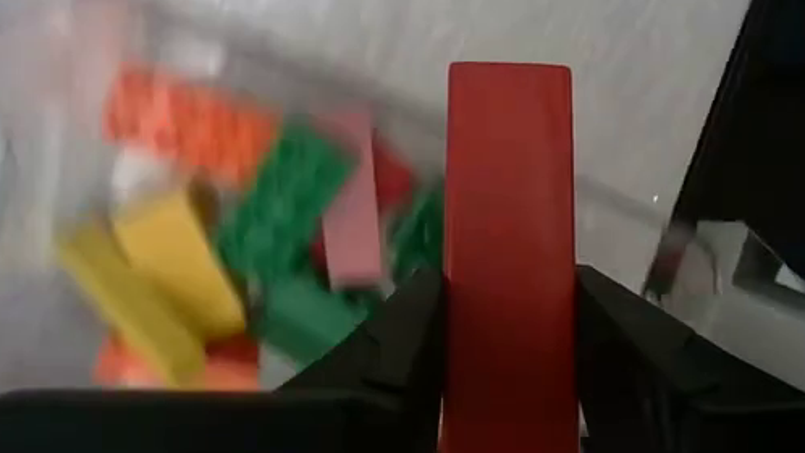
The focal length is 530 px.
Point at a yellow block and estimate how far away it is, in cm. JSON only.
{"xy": [134, 308], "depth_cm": 20.9}
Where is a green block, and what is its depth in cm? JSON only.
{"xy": [267, 230], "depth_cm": 20.5}
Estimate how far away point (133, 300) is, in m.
0.209
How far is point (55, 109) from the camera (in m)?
0.216
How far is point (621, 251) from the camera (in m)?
0.329
